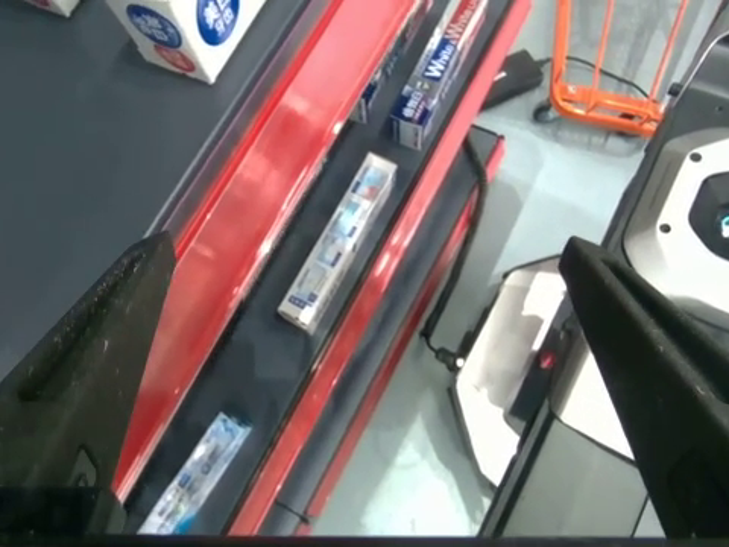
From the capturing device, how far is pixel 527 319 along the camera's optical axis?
2.763 feet

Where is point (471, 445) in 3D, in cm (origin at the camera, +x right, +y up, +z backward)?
(16.9, -27.2, -79.4)

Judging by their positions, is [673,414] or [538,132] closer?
[673,414]

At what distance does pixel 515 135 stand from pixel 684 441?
1.184 m

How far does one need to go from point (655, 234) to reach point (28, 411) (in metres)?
0.365

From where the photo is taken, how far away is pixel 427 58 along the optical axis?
2.097ft

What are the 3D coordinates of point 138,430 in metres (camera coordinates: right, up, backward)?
(-0.090, -0.063, -0.191)

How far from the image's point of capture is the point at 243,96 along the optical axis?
20.0 cm

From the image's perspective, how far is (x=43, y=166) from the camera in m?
0.195

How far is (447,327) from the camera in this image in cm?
105.5

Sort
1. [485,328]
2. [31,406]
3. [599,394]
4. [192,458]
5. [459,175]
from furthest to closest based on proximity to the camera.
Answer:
[459,175] > [485,328] > [192,458] > [599,394] > [31,406]

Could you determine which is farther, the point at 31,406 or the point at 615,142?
the point at 615,142

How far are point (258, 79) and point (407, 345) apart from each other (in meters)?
0.852

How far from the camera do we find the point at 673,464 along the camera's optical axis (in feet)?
0.290

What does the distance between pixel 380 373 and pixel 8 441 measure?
911mm

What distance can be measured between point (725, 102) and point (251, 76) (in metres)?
0.359

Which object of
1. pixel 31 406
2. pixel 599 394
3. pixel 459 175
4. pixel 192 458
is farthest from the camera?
pixel 459 175

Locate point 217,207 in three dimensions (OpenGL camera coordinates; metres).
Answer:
(-0.057, 0.026, -0.192)

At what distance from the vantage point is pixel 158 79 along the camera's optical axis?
0.669ft

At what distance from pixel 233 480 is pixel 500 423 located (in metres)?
0.436

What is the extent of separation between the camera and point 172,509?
0.508 metres

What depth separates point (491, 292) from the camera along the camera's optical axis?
1.078 metres

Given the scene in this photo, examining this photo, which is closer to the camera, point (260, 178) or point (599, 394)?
point (260, 178)
